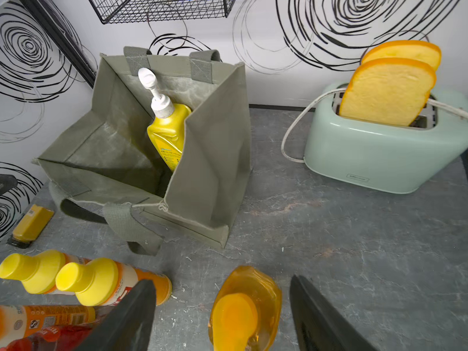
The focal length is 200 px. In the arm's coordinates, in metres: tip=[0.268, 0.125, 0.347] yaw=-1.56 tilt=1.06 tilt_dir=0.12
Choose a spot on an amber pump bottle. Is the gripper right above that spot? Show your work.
Amber pump bottle: at (247, 301)
Spot straight below the gripper: (242, 297)
Gap right in the picture ~ 0.003 m
Gap up in the picture ~ -0.003 m
Picture right, in the arm's axes = (cos(yaw), sin(yaw)) = (cos(-1.56), sin(-1.56)) = (0.011, -1.000)
Picture up, in the arm's axes = (-sin(yaw), cos(yaw)) = (1.000, 0.011)
Move = gap right * picture right + gap up * picture up = 0.003 * (0.011, -1.000) + (-0.003) * (1.000, 0.011) = (-0.003, -0.003) m
Goal = tip + move = (0.268, 0.125) + (-0.003, -0.003) = (0.265, 0.122) m
Distance to move = sqrt((-0.003)**2 + (-0.003)**2) = 0.004 m
Lined up (within 0.02 m)? 0.004 < 0.02, so yes
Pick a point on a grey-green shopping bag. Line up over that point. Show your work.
Grey-green shopping bag: at (208, 170)
Spot straight below the gripper: (242, 297)
Gap right in the picture ~ -0.052 m
Gap up in the picture ~ 0.165 m
Picture right, in the arm's axes = (cos(yaw), sin(yaw)) = (cos(-1.56), sin(-1.56)) = (0.011, -1.000)
Picture up, in the arm's axes = (-sin(yaw), cos(yaw)) = (1.000, 0.011)
Move = gap right * picture right + gap up * picture up = -0.052 * (0.011, -1.000) + 0.165 * (1.000, 0.011) = (0.164, 0.054) m
Goal = tip + move = (0.268, 0.125) + (0.164, 0.054) = (0.432, 0.179) m
Distance to move = sqrt(0.164**2 + 0.054**2) = 0.173 m
Lined up before the move (within 0.02 m)? 0.173 >= 0.02, so no
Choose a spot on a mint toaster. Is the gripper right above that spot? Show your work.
Mint toaster: at (385, 157)
Spot straight below the gripper: (242, 297)
Gap right in the picture ~ 0.246 m
Gap up in the picture ~ 0.204 m
Picture right, in the arm's axes = (cos(yaw), sin(yaw)) = (cos(-1.56), sin(-1.56)) = (0.011, -1.000)
Picture up, in the arm's axes = (-sin(yaw), cos(yaw)) = (1.000, 0.011)
Move = gap right * picture right + gap up * picture up = 0.246 * (0.011, -1.000) + 0.204 * (1.000, 0.011) = (0.207, -0.244) m
Goal = tip + move = (0.268, 0.125) + (0.207, -0.244) = (0.475, -0.119) m
Distance to move = sqrt(0.207**2 + (-0.244)**2) = 0.320 m
Lined up (within 0.02 m)? 0.320 >= 0.02, so no
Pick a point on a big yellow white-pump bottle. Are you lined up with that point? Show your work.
Big yellow white-pump bottle: at (167, 133)
Spot straight below the gripper: (242, 297)
Gap right in the picture ~ -0.124 m
Gap up in the picture ~ 0.235 m
Picture right, in the arm's axes = (cos(yaw), sin(yaw)) = (cos(-1.56), sin(-1.56)) = (0.011, -1.000)
Picture up, in the arm's axes = (-sin(yaw), cos(yaw)) = (1.000, 0.011)
Move = gap right * picture right + gap up * picture up = -0.124 * (0.011, -1.000) + 0.235 * (1.000, 0.011) = (0.234, 0.127) m
Goal = tip + move = (0.268, 0.125) + (0.234, 0.127) = (0.502, 0.252) m
Distance to move = sqrt(0.234**2 + 0.127**2) = 0.266 m
Lined up (within 0.02 m)? 0.266 >= 0.02, so no
